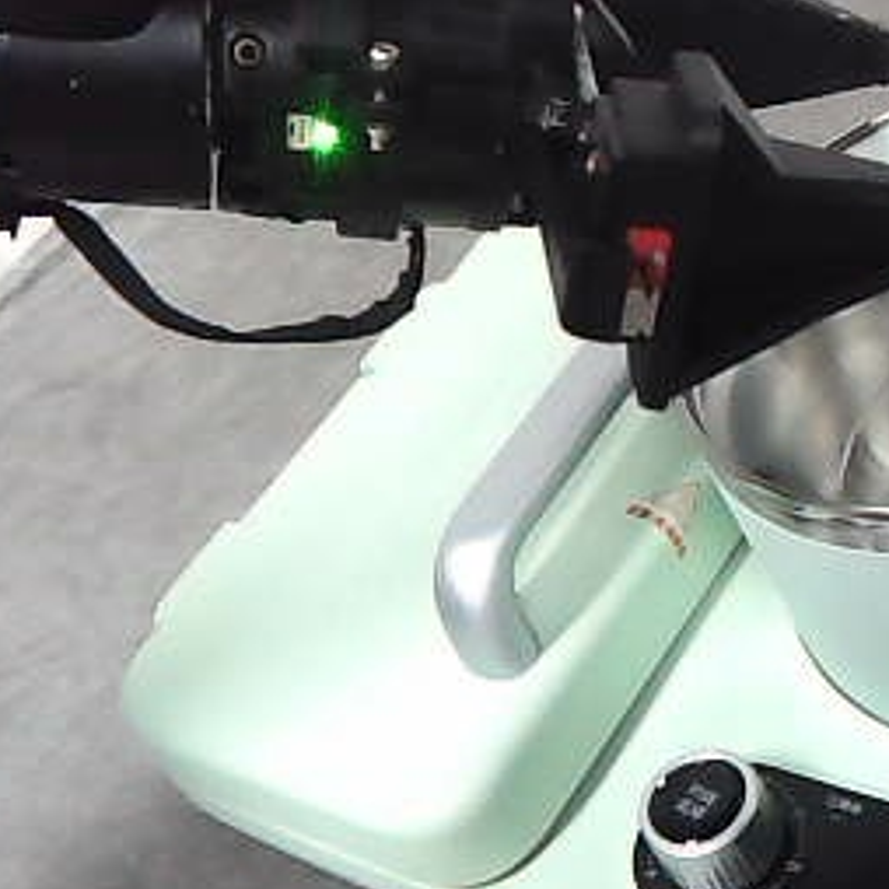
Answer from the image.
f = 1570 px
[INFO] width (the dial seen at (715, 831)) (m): 0.038
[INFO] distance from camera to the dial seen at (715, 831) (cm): 39.0
